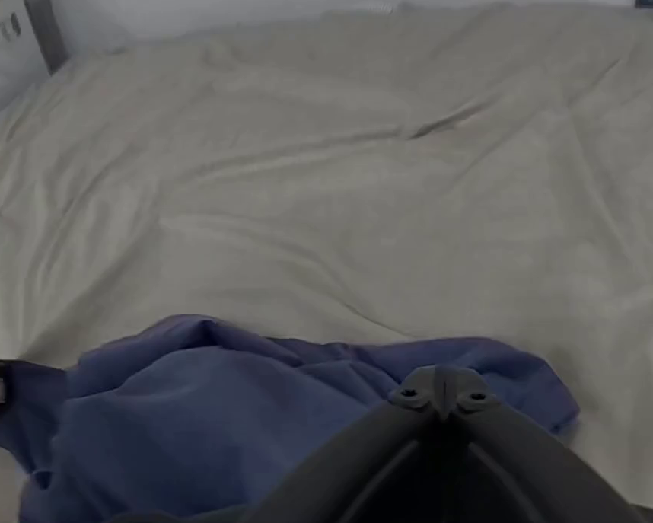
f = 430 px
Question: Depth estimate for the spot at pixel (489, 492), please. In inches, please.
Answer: 3

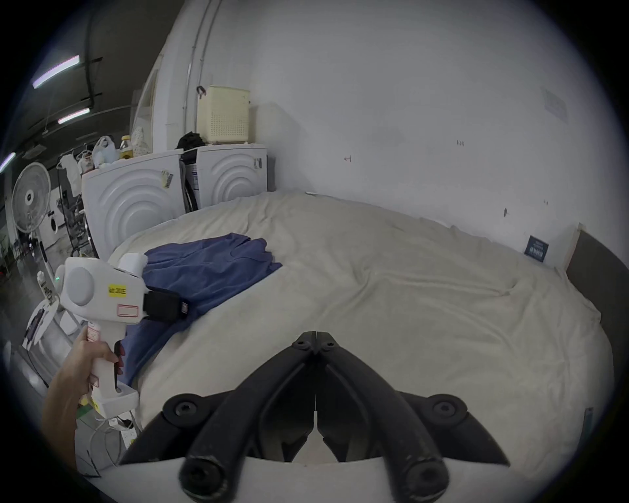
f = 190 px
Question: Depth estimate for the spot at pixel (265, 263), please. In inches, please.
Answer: 15

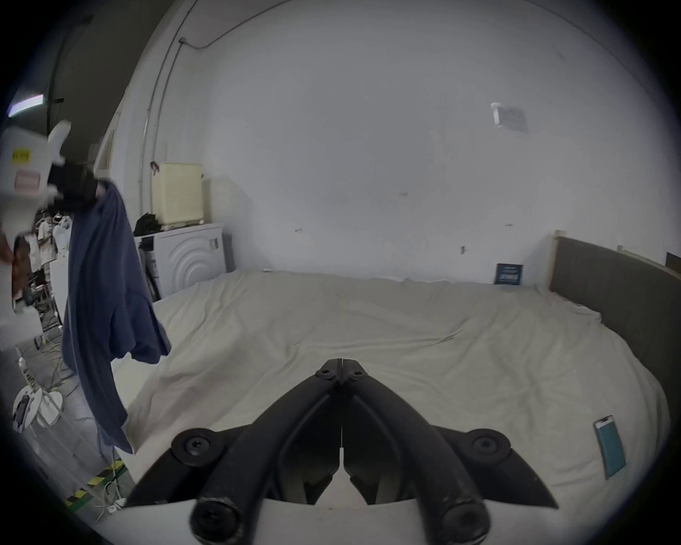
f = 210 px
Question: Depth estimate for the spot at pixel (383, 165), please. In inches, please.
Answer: 40

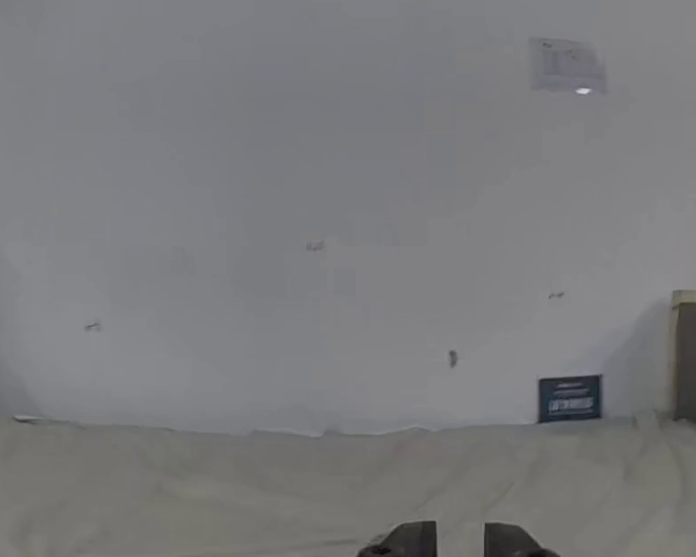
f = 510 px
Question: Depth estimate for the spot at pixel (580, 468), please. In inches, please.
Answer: 31

